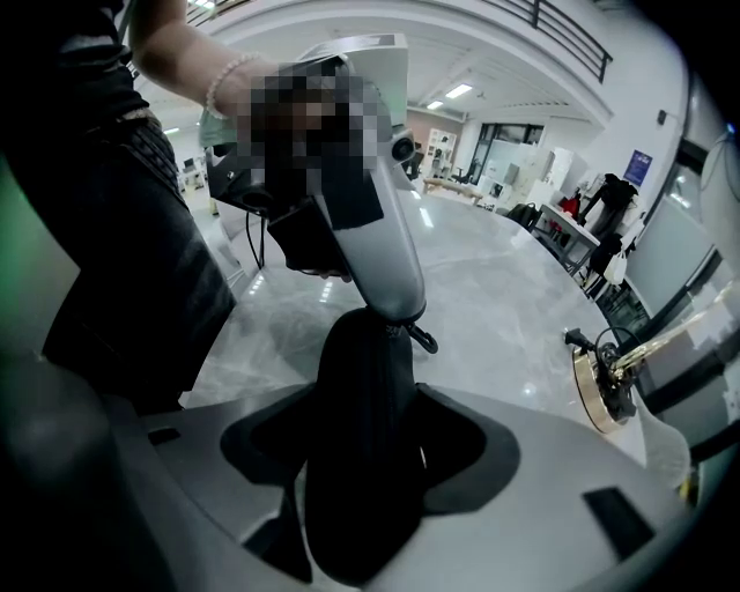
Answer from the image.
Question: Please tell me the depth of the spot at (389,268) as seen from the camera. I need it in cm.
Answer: Around 6.3 cm

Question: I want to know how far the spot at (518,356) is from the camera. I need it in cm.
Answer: Around 15.1 cm

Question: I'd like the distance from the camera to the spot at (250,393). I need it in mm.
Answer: Around 112 mm

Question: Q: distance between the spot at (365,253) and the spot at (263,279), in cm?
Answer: Around 18.6 cm

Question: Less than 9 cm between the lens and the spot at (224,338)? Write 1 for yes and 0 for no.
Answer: 0

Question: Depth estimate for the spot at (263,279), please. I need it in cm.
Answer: Around 19.6 cm

